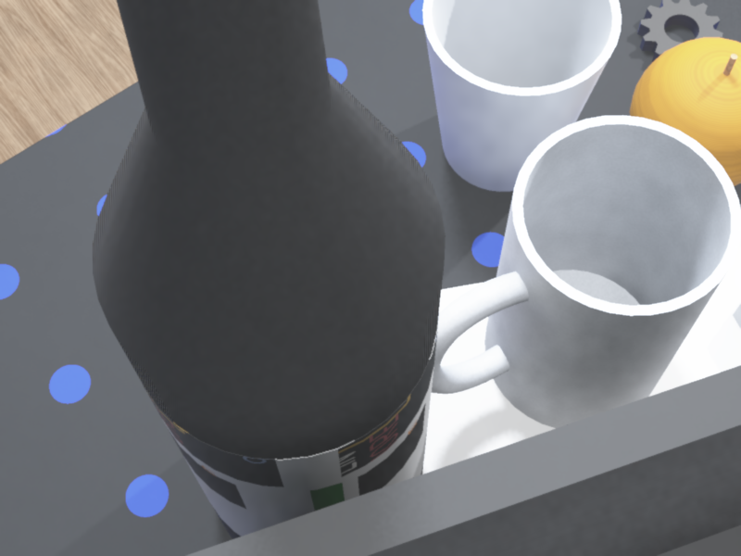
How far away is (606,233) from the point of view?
0.409 meters

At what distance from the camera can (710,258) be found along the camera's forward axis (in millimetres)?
351

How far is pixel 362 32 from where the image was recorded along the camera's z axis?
0.496 metres

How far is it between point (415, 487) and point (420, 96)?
276 millimetres

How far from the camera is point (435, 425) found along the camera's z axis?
1.366 ft

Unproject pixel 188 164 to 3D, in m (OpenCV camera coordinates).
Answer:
(-0.030, -0.019, 0.186)

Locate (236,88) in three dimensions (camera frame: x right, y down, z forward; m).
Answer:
(-0.020, -0.028, 0.165)

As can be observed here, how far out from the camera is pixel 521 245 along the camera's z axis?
1.078 ft

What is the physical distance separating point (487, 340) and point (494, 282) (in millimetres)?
82

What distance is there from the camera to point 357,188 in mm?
203

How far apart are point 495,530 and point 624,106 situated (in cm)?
27.4

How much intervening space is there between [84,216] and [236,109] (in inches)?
11.97

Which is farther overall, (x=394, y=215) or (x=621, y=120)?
(x=621, y=120)

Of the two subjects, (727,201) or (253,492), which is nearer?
(253,492)

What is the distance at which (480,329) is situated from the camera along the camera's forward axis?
17.04 inches

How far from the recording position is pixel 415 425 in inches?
11.59
